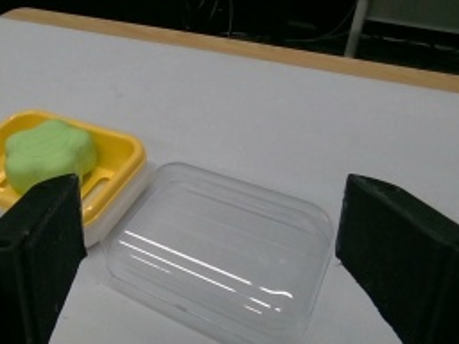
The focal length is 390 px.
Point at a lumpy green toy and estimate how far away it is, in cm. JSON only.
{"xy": [52, 149], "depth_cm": 26.8}
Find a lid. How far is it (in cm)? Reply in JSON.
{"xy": [217, 242], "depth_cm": 25.7}
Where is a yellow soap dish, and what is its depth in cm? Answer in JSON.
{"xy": [115, 180], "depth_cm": 25.5}
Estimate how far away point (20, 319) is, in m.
0.068
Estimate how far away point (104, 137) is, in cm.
29.4
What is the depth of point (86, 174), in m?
0.300
